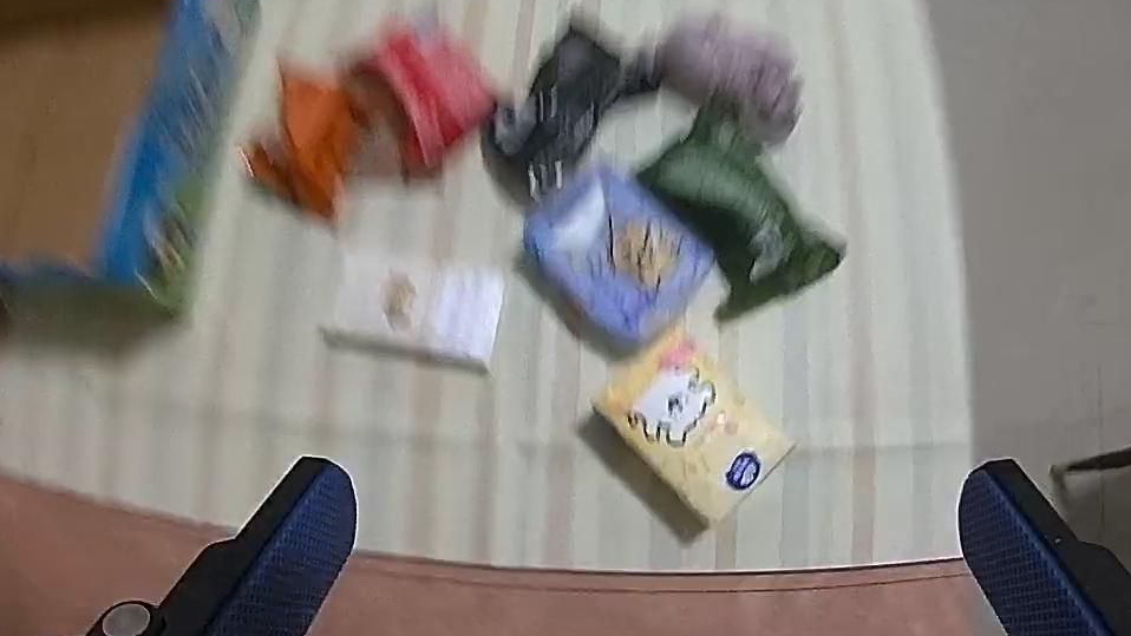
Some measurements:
### Which direction, right or left, gets the white pack at (420,300) over to the open empty cardboard box at (37,117)?
left

### Is the white pack at (420,300) less broad than 32 mm?
no

### For moving the open empty cardboard box at (37,117) to the white pack at (420,300), state the direction in the image: up or down.
down

